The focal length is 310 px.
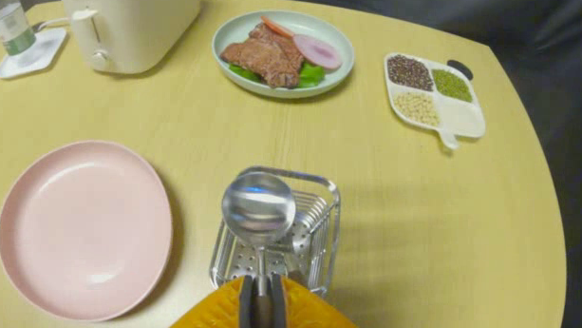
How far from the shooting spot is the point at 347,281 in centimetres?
28.2

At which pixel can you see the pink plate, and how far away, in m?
(84, 229), 0.263 m

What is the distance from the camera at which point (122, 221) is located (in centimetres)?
27.4

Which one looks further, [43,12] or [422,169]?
[43,12]

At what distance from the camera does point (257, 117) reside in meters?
0.374

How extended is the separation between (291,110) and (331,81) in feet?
0.260

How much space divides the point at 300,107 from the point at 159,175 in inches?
7.69

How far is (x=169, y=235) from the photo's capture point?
257 millimetres

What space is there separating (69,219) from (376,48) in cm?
53.0

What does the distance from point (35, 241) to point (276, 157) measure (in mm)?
296

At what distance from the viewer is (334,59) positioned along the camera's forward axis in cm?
43.0

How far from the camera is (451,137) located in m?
0.369

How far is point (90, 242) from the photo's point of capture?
0.257 metres

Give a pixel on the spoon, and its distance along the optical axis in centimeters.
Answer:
(258, 210), 17.8 centimeters

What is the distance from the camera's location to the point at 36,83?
36.5cm

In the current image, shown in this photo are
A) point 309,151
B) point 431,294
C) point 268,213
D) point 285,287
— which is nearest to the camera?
point 285,287

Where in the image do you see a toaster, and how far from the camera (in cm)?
(131,6), 28.8 cm

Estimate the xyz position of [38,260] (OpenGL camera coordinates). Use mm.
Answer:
(-259, -118, -229)

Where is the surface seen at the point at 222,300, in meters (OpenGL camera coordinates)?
(-0.028, -0.066, -0.117)

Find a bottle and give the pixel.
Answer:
(6,13)

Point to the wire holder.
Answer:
(308, 235)
